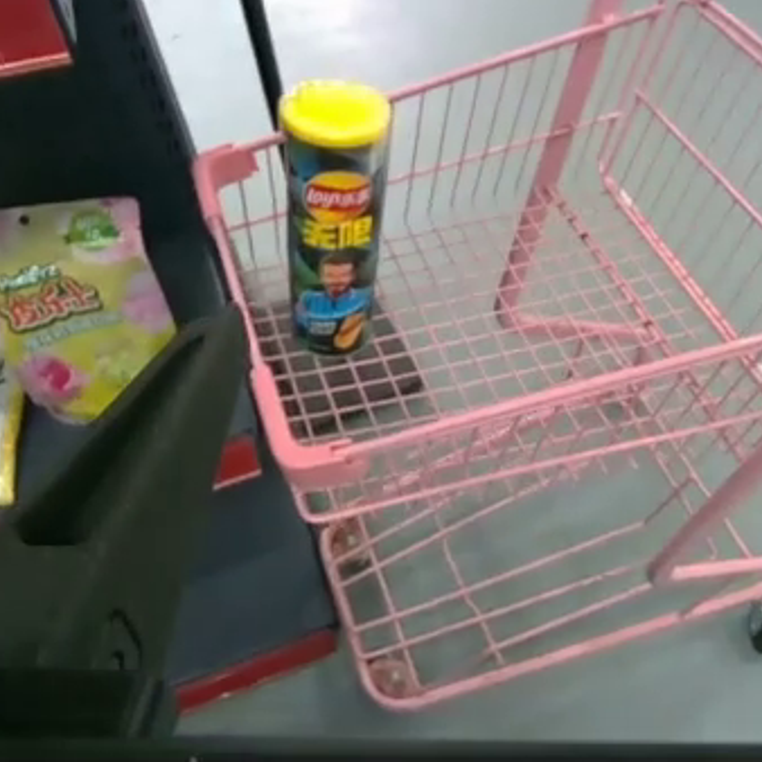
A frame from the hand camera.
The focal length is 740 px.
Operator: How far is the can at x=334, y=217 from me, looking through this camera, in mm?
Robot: 490
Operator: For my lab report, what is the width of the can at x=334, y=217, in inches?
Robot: 2.3
